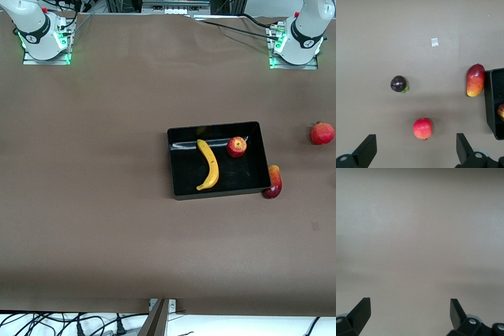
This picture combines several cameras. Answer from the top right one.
(1) From this photo, how wide is the pomegranate at (x=423, y=128)? In metres, please.
Solution: 0.070 metres
(2) i need the depth for the pomegranate at (x=423, y=128)
In metres, please.
Solution: 0.501 metres
